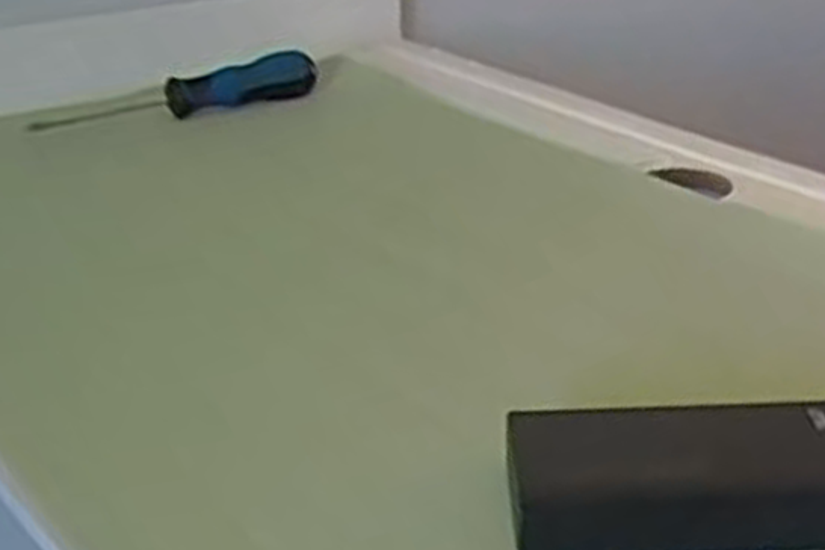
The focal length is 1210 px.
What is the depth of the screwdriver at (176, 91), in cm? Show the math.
Edges: (26, 123), (317, 71)
True size across the line of sight: about 20.8 cm
Size in pixels = sqrt((317 - 26)^2 + (123 - 71)^2) = 296 px
Depth = focal length * true size / size in pixels = 1210 * 20.8 / 296 = 85.0 cm
